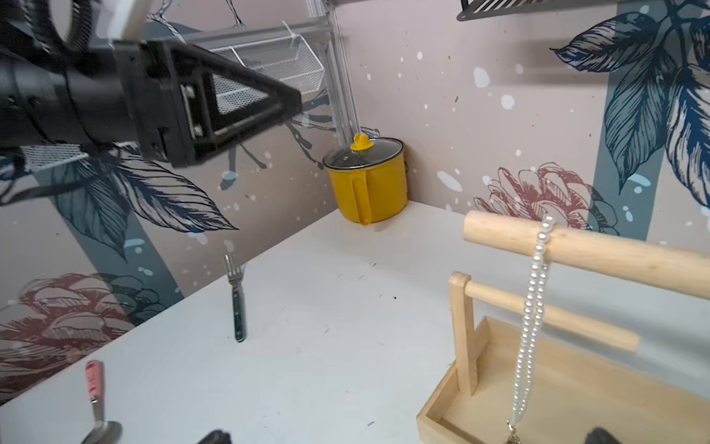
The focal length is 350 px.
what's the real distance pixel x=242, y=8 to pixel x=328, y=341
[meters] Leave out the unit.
0.577
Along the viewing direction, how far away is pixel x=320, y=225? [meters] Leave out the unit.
0.787
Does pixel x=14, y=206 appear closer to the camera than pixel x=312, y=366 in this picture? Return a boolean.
False
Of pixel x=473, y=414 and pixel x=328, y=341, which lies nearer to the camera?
pixel x=473, y=414
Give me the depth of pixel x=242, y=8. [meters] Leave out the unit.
0.702
